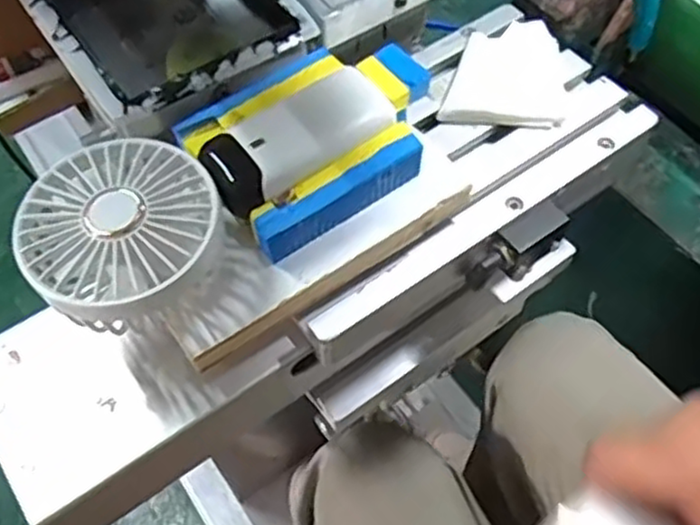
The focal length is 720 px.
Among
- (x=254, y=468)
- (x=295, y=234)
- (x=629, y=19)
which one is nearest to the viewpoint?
(x=295, y=234)

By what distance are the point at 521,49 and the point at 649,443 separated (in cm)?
24.3

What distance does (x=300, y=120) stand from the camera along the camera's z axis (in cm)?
35.0

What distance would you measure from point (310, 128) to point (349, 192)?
0.036 meters

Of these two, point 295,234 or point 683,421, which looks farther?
point 683,421

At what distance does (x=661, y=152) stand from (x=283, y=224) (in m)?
0.471

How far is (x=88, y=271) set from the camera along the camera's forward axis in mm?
302

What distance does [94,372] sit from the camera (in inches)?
14.42

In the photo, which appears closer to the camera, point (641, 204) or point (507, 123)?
point (507, 123)

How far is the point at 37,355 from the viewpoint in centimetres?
37.2

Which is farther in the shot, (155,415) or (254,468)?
(254,468)

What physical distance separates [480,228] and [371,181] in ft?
0.226

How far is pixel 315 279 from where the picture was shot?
0.347 m

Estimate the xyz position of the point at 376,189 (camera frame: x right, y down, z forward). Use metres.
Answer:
(0.013, -0.037, 0.362)

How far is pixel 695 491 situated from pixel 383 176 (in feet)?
0.752

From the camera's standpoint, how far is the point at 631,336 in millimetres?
803

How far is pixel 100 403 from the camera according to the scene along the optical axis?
358 mm

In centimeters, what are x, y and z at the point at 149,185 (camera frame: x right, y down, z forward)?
(-9.0, -3.5, 32.5)

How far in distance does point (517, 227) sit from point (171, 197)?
179 millimetres

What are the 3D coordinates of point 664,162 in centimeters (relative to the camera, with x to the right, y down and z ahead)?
(29.1, -9.3, 66.8)

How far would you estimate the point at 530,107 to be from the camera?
422 mm

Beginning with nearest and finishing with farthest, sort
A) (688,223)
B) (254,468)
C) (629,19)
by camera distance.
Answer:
(629,19) → (688,223) → (254,468)

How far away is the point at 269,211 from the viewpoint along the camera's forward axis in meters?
0.339
